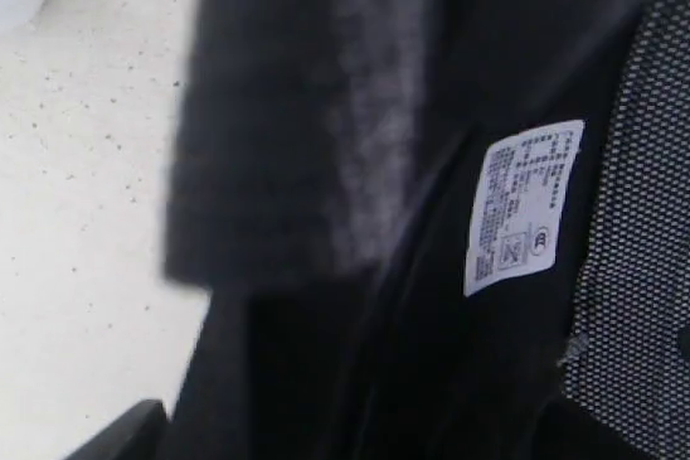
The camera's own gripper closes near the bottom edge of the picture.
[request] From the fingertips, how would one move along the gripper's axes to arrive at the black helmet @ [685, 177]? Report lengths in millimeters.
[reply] You'd move 93 millimetres right, 37 millimetres up and 70 millimetres forward.
